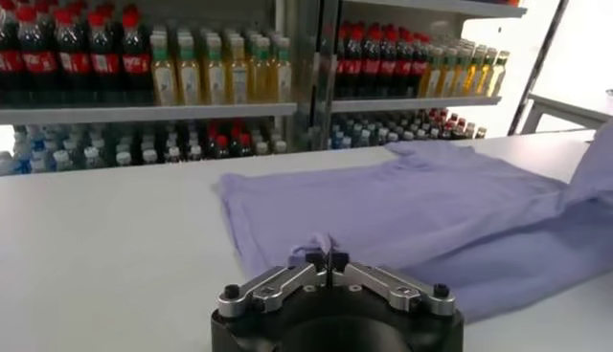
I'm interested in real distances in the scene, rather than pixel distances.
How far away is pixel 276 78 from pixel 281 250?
0.803 meters

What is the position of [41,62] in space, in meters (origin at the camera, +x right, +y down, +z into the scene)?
(-0.667, -0.299, 0.789)

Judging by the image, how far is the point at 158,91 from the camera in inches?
36.21

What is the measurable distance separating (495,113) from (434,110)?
993mm

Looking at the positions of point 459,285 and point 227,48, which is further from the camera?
point 227,48

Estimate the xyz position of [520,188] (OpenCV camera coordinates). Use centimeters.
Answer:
(34.8, 1.2, 50.9)

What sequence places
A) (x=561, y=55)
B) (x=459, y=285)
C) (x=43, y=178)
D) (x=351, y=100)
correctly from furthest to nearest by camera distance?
(x=561, y=55), (x=351, y=100), (x=43, y=178), (x=459, y=285)

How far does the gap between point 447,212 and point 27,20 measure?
1047 mm

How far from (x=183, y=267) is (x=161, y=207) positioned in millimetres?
113

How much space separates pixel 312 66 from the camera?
0.961m

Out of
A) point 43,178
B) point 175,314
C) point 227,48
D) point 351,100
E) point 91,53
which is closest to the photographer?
point 175,314

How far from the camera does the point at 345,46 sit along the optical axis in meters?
1.080

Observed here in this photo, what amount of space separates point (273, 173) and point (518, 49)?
236.2cm

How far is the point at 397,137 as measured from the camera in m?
1.307

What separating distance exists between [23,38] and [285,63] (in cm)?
67.2

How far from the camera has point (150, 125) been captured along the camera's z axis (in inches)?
44.69

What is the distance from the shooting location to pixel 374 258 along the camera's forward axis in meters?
0.331

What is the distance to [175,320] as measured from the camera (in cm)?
26.0

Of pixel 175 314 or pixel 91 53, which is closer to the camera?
pixel 175 314

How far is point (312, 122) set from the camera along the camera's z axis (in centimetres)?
104.0

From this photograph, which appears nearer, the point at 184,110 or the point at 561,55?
the point at 184,110

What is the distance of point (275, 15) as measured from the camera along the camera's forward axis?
1.222 meters

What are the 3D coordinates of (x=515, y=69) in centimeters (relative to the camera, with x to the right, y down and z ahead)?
(146.9, -78.5, 219.6)
